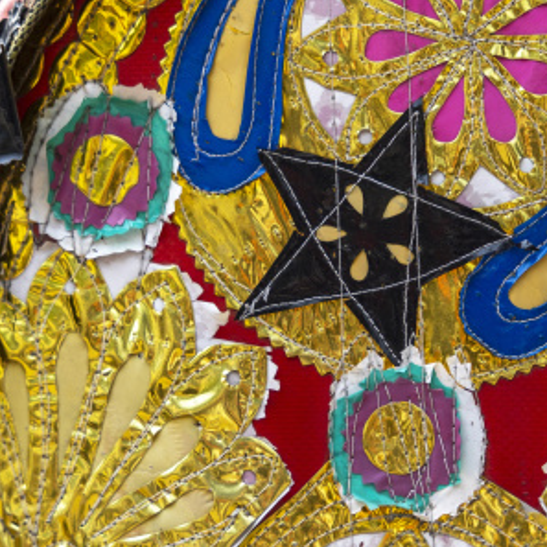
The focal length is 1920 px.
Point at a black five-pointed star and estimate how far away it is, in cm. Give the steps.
Pixel: (369, 234)
Edges: (238, 314), (479, 212)
Size in the image = √((479 − 238)² + (314 − 212)²) = 262 px
Actual size ≈ 7.8 cm
Depth = focal length × actual size / size in the image = 1920 × 7.8 / 262 = 57.2 cm
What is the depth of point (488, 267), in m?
0.572
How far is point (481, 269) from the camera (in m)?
0.572
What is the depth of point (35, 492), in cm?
57.7
